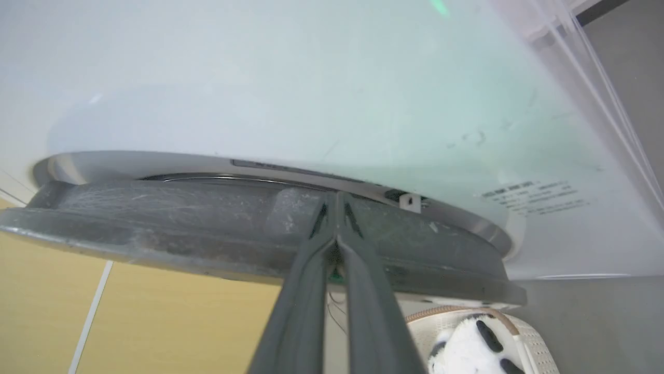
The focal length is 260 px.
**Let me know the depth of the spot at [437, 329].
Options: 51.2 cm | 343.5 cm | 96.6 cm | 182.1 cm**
51.2 cm

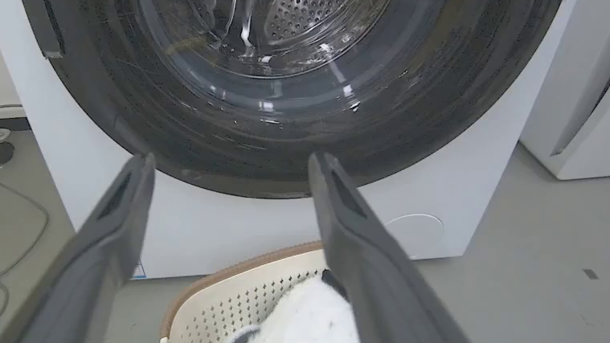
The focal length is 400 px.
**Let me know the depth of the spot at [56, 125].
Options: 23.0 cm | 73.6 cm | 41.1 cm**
41.1 cm

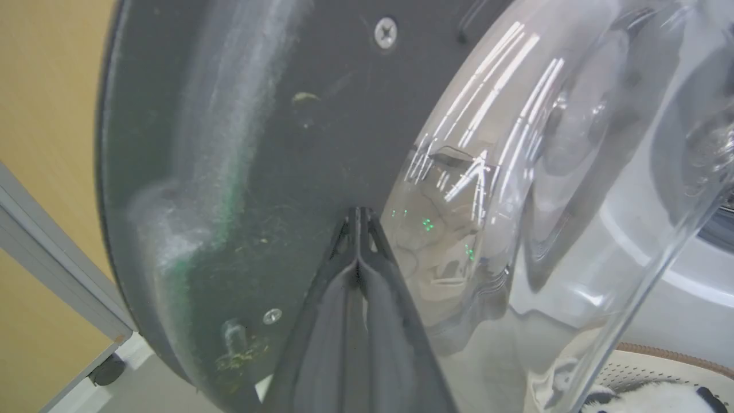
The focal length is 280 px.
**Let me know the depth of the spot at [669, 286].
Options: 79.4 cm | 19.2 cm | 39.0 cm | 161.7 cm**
39.0 cm

